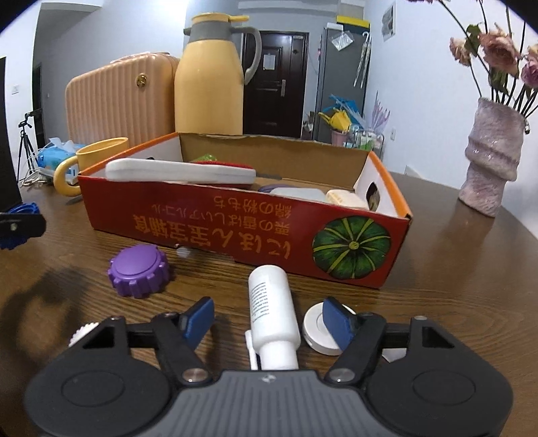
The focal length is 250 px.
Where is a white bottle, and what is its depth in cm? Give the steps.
Pixel: (272, 313)
Edges: (251, 320), (295, 315)
Apparent size = sqrt((295 - 251)**2 + (320 - 315)**2) = 44 px
Physical size ~ 2.6 cm
Depth = focal length * physical size / apparent size = 250 * 2.6 / 44 = 14.8 cm
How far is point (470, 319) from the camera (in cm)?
16.5
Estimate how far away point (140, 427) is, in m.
0.035
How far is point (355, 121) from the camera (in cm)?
206.9
